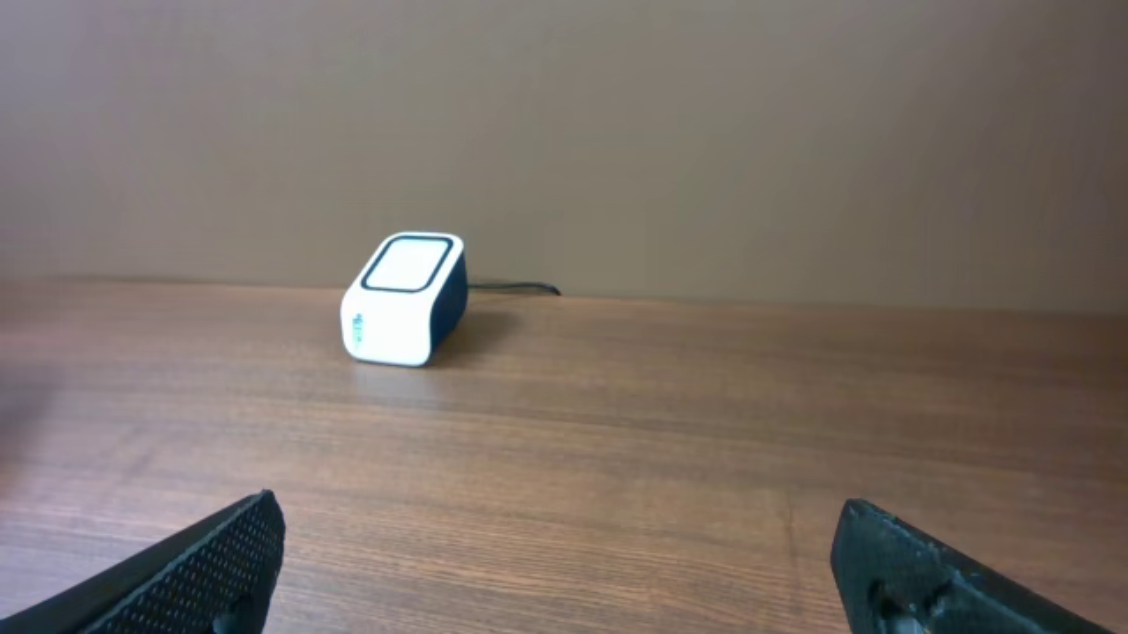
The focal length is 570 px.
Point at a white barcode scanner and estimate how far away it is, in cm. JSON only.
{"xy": [406, 296], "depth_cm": 50.1}
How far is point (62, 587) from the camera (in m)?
0.312
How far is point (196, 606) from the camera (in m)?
0.073
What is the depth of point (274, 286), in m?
0.712
